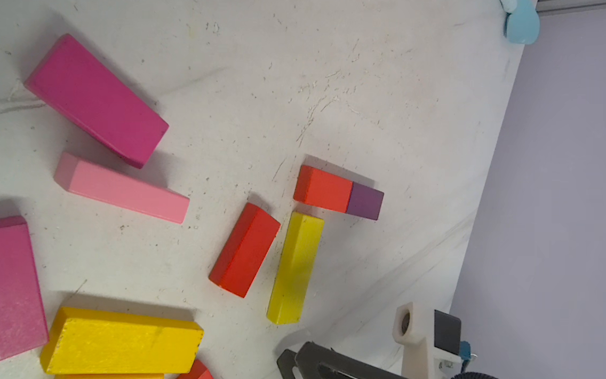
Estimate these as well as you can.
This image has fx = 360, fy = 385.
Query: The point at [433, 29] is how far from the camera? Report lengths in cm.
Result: ~42.2 cm
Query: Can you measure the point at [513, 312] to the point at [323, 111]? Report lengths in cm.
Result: ~53.7 cm
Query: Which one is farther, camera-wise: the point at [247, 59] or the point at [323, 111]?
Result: the point at [323, 111]
